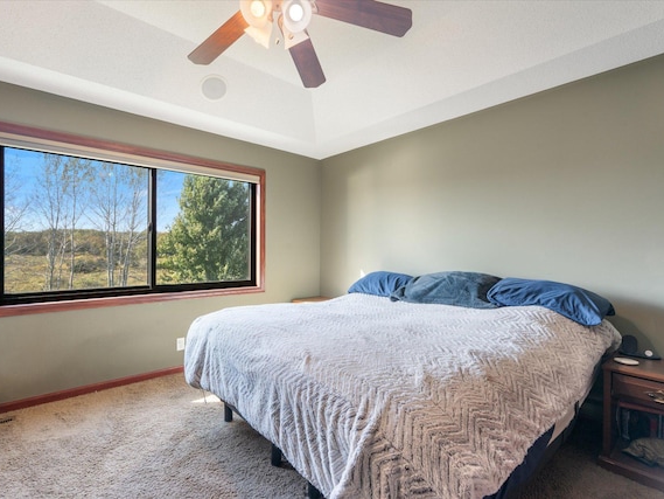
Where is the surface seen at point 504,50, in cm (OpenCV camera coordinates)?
(112, -129, 214)

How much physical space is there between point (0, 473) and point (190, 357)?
1032 millimetres

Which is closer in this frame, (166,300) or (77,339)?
(77,339)

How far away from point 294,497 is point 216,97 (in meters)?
2.83

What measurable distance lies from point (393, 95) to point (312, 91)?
871 mm

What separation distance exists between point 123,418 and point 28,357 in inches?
35.1

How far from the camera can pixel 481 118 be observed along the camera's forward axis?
9.32ft

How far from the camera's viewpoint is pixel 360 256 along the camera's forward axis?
382cm

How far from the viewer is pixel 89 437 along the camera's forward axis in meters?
1.95

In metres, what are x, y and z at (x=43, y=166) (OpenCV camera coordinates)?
(-2.28, -0.66, 2.48)

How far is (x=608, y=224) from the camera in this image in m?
2.23

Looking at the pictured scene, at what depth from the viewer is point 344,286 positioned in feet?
13.1

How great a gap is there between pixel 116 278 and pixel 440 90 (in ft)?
10.4

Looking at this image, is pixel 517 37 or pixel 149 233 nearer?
pixel 517 37

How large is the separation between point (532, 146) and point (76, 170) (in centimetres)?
368

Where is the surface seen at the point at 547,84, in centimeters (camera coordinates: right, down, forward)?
(152, -116, 234)

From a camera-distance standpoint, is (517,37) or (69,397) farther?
(69,397)

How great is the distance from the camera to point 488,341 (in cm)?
145

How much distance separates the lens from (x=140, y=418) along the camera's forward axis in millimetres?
2191

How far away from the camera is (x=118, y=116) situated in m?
2.70

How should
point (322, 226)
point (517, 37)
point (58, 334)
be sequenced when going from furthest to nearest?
point (322, 226) → point (58, 334) → point (517, 37)

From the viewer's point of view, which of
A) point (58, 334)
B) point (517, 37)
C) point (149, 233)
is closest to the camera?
point (517, 37)

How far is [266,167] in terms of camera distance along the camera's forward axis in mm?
3715
